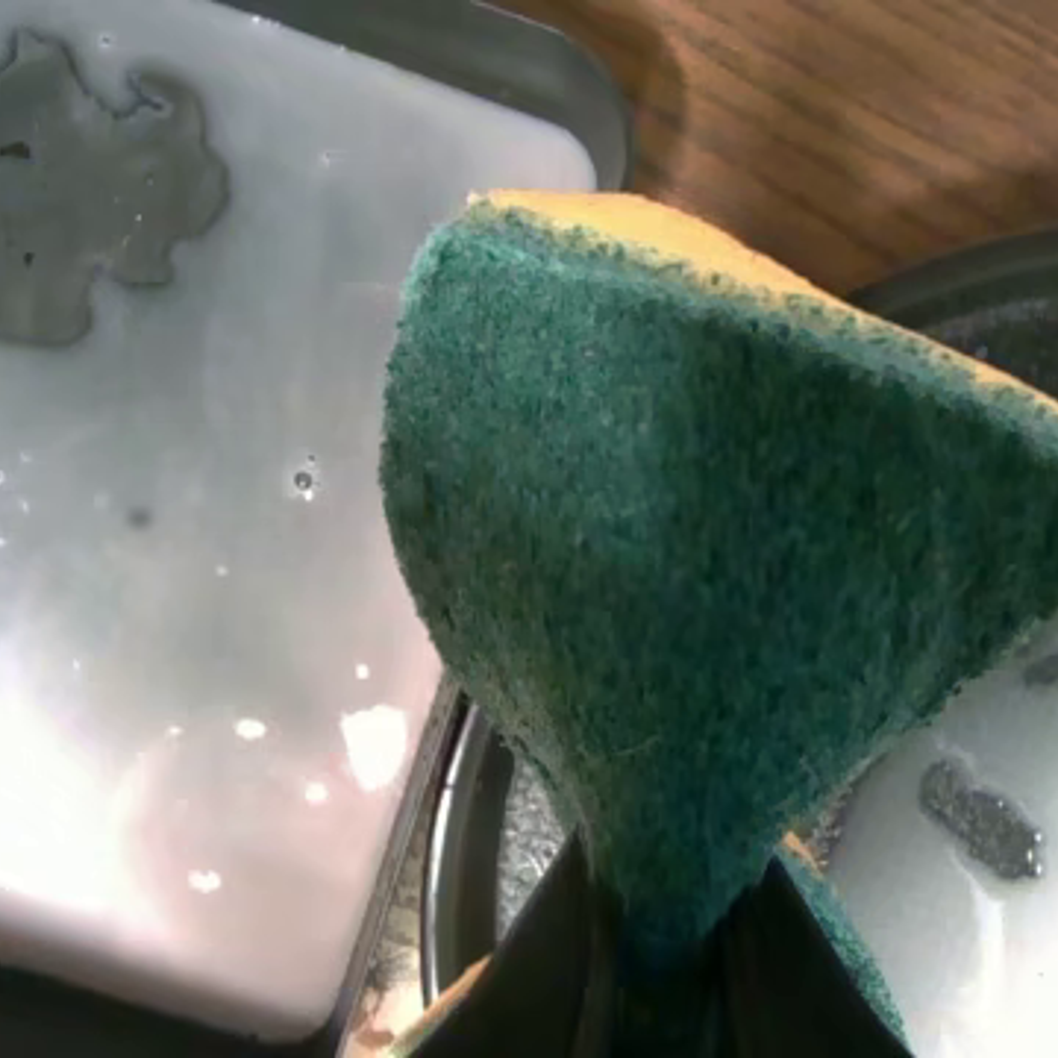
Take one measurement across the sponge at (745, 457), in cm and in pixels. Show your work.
True size: about 4.7 cm
Edge pixels: (452, 672), (912, 335)
Size in pixels = sqrt((912 - 452)^2 + (672 - 335)^2) = 570 px
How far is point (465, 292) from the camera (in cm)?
7.5
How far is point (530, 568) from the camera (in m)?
0.07
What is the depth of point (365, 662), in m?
0.24
